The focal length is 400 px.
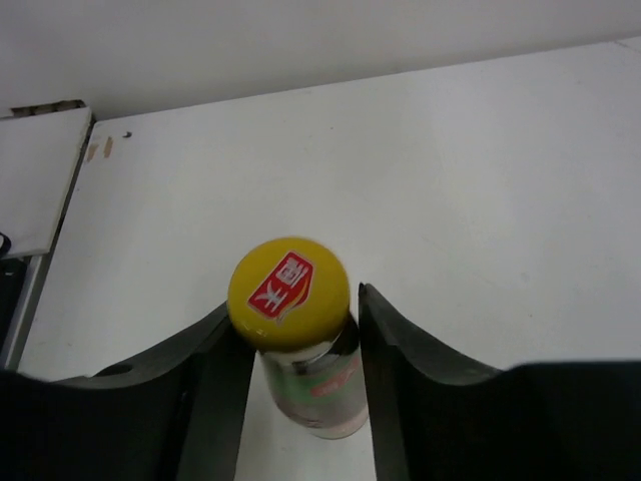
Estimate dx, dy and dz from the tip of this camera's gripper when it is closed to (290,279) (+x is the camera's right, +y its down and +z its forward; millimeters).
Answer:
(-4, -9, -39)

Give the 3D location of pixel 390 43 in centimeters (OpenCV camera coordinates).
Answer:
(6.9, -20.3, 40.1)

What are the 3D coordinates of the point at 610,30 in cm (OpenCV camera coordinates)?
(29.1, -21.5, 39.5)

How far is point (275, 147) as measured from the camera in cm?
39.3

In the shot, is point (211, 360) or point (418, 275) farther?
point (418, 275)

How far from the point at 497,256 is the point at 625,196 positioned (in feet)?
0.387

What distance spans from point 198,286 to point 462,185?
0.237 meters

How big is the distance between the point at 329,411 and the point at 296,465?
13.2 centimetres

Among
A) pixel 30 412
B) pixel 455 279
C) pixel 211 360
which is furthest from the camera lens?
pixel 455 279

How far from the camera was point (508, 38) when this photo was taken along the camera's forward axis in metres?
0.400

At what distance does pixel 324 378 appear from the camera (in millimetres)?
126

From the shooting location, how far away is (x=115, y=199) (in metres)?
0.388

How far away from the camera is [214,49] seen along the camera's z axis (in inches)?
15.68

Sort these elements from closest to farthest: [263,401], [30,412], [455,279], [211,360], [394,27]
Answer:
1. [30,412]
2. [211,360]
3. [263,401]
4. [455,279]
5. [394,27]

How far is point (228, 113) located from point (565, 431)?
44.3 centimetres

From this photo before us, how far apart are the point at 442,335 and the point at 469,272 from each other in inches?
2.15

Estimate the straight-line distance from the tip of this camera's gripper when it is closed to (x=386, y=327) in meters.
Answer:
0.053

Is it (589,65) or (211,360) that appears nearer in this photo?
(211,360)

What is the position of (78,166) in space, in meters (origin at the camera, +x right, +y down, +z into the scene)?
(-0.265, -0.083, 0.425)

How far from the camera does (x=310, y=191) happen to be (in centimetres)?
35.9

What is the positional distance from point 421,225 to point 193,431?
27.4 cm

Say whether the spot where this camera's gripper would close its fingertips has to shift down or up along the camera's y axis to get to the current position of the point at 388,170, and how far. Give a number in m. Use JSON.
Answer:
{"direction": "up", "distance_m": 0.085}

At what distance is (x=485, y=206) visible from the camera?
0.325 metres

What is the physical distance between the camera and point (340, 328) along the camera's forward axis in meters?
0.110

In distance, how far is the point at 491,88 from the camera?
15.38 inches

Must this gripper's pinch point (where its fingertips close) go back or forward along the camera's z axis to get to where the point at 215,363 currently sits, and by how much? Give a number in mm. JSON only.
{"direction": "back", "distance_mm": 57}
